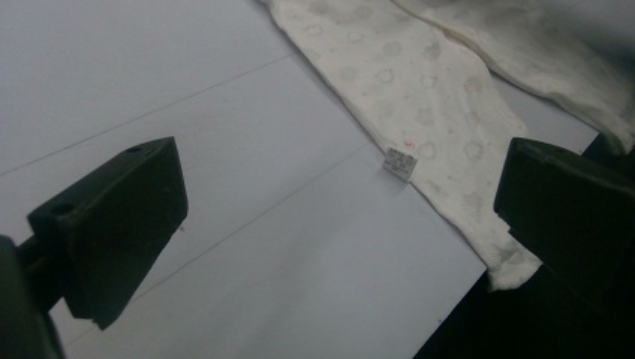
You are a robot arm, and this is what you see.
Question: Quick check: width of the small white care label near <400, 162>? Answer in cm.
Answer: Best guess: 1.8 cm.

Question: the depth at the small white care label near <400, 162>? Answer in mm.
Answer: The depth is 202 mm.

